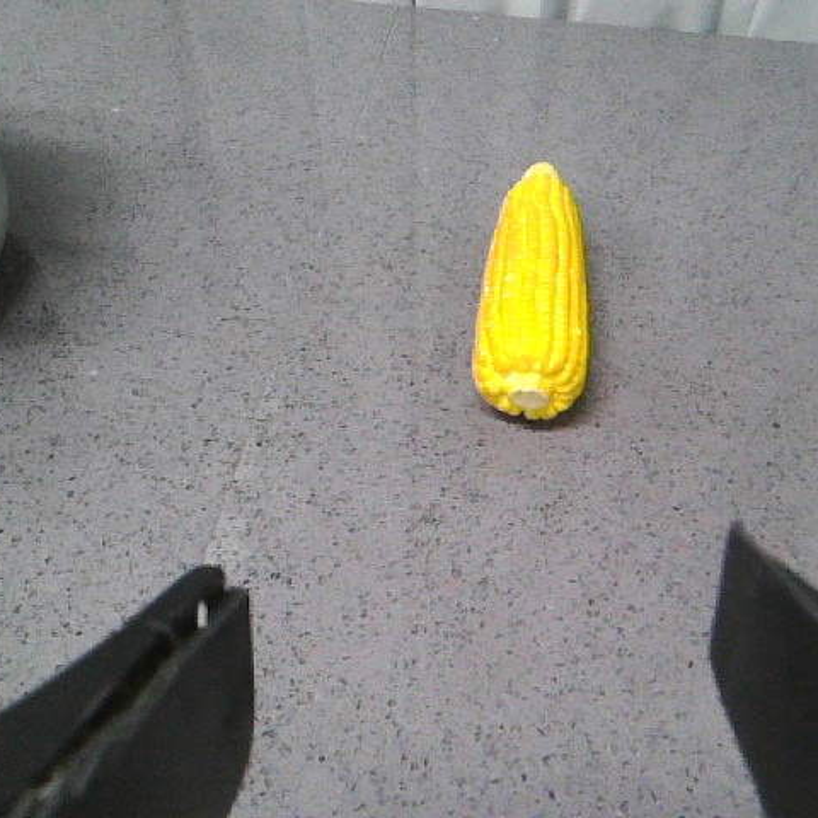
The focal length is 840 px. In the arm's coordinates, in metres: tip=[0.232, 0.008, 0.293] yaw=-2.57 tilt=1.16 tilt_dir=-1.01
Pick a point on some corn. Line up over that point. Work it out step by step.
Corn: at (532, 305)
Spot straight below the gripper: below the image
Gap right in the image: about 0.028 m
Gap up in the image: about 0.229 m
Image right, in the arm's axes = (cos(yaw), sin(yaw)) = (cos(-2.57), sin(-2.57)) = (-0.841, -0.541)
Image up, in the arm's axes = (-sin(yaw), cos(yaw)) = (0.541, -0.841)
Move = gap right * image right + gap up * image up = 0.028 * (-0.841, -0.541) + 0.229 * (0.541, -0.841) = (0.100, -0.208) m
Goal = tip + move = (0.232, 0.008) + (0.100, -0.208) = (0.332, -0.200) m
Length of the move = sqrt(0.100^2 + (-0.208)^2) = 0.231 m
Lined up before moving (within 0.02 m)? 0.231 >= 0.02, so no
